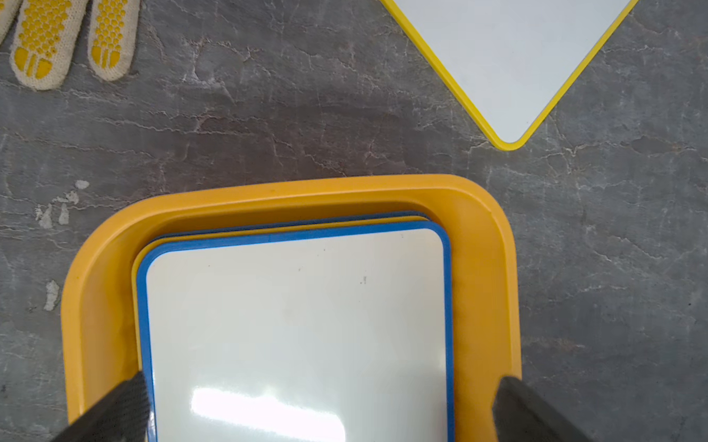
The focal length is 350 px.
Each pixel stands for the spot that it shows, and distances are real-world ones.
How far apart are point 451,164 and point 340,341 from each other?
0.16m

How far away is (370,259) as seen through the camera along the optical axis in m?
0.24

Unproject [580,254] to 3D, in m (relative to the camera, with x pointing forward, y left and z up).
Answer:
(0.353, -0.202, -0.027)

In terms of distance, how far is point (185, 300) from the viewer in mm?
204

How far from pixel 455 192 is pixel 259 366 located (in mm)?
155

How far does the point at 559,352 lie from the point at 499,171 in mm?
168

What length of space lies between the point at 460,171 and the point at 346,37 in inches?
5.33

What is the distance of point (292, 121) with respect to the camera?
249mm

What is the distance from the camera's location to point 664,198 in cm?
38.3

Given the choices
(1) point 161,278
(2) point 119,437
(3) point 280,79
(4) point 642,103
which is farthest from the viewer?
(4) point 642,103

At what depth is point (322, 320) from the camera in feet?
0.76

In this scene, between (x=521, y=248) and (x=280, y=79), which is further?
(x=521, y=248)

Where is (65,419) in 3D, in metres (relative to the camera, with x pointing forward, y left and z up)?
(0.216, 0.189, -0.121)

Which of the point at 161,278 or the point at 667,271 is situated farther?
the point at 667,271

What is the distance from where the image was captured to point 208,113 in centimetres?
22.8

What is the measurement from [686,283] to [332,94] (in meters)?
0.40

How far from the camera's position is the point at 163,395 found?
204mm

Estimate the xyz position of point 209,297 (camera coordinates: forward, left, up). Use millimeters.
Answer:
(208, 88, -43)

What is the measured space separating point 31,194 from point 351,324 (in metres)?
0.22

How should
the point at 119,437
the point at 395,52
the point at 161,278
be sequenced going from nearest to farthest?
1. the point at 119,437
2. the point at 161,278
3. the point at 395,52

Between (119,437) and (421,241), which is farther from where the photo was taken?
(421,241)

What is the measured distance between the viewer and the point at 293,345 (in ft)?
0.74

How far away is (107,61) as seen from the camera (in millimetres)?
198
